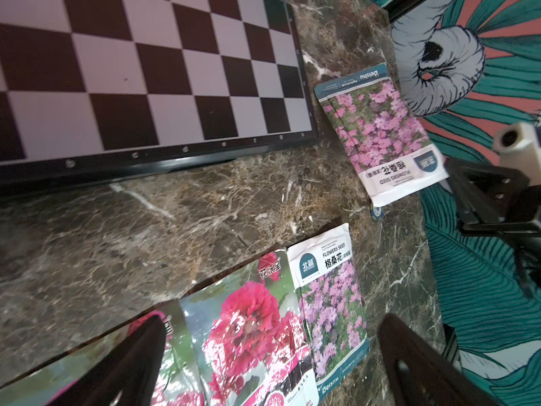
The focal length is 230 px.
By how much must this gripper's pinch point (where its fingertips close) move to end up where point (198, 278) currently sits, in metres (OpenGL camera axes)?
(-0.060, -0.010, -0.094)

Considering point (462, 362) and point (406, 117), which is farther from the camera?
point (462, 362)

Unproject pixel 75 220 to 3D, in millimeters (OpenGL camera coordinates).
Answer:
(-123, -10, -144)

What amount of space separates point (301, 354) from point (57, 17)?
0.31 m

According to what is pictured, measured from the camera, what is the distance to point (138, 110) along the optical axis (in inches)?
5.66

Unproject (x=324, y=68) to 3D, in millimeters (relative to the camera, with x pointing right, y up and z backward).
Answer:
(76, 180, -319)

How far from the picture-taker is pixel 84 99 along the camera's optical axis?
12.7cm

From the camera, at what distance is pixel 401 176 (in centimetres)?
26.4

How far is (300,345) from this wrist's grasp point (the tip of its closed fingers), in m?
0.18

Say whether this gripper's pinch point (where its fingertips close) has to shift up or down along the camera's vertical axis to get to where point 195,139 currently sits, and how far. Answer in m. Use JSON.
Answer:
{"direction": "up", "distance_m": 0.091}

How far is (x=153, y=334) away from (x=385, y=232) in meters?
0.39

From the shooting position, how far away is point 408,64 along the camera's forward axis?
1.701 feet

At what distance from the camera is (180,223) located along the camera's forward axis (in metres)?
0.18

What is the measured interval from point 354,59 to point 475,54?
271 mm

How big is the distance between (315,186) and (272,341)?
0.556 feet

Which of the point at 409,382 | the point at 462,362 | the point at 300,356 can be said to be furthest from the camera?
the point at 462,362

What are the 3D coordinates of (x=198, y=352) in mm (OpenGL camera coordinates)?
(-57, -110, -182)

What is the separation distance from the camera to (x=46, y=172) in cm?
11.6

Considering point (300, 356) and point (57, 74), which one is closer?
point (57, 74)

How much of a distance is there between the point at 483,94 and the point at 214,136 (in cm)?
55.1

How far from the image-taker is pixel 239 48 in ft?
0.64

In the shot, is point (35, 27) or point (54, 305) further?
point (54, 305)

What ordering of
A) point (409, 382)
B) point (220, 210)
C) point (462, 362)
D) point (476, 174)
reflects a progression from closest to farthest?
point (409, 382) < point (220, 210) < point (476, 174) < point (462, 362)

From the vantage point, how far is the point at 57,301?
137 millimetres

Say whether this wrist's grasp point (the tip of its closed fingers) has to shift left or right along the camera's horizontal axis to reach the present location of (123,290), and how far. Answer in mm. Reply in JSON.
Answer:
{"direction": "left", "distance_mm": 101}

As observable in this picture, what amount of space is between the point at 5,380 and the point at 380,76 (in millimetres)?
427

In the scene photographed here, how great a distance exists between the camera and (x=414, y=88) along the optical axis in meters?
0.52
